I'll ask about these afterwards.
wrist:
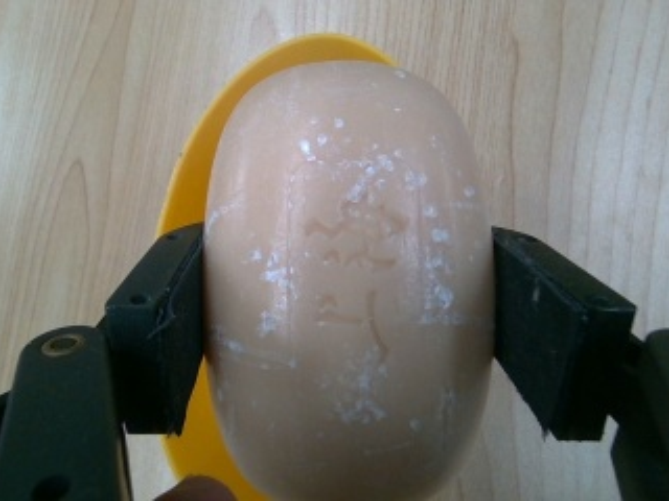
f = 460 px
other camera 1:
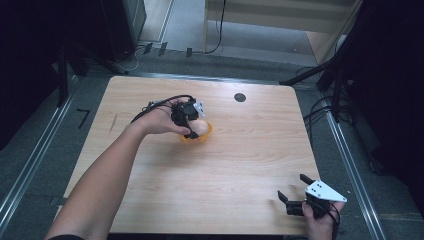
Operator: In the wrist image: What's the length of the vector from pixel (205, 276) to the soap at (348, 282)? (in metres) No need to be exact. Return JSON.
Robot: {"answer_m": 0.03}
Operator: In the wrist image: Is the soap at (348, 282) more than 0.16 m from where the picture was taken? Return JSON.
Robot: {"answer": false}
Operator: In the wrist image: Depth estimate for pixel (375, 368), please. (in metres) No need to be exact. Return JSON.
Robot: {"answer_m": 0.07}
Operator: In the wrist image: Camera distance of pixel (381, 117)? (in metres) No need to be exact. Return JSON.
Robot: {"answer_m": 0.08}
